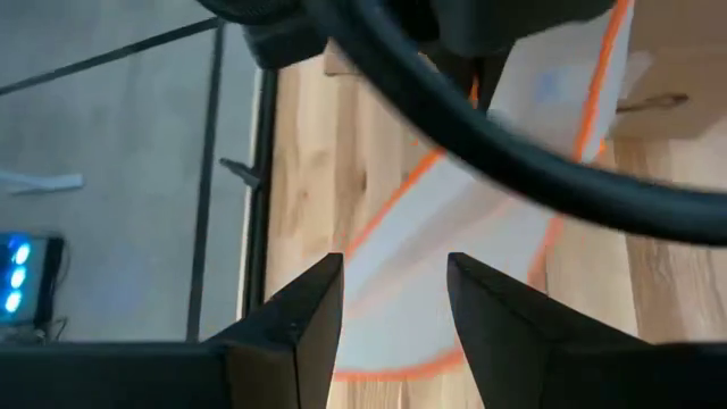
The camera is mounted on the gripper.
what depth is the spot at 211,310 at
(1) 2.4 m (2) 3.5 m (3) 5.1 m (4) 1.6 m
4
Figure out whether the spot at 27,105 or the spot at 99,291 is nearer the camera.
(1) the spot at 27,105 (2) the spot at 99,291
2
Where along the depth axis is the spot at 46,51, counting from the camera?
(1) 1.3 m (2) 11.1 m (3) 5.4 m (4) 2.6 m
4
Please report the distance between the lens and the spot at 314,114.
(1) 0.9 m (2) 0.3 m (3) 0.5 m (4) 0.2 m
3
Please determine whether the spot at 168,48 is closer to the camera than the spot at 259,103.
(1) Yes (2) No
2
